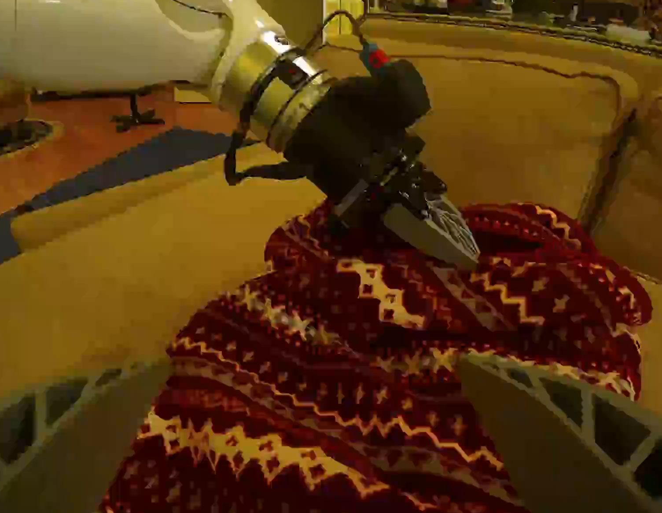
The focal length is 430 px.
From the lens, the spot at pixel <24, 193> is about 2.20 m away.
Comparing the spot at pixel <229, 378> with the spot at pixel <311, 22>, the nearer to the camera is the spot at pixel <229, 378>.
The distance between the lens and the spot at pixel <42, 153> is 2.72 m.
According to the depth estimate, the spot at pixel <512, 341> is 0.28 m from the camera.
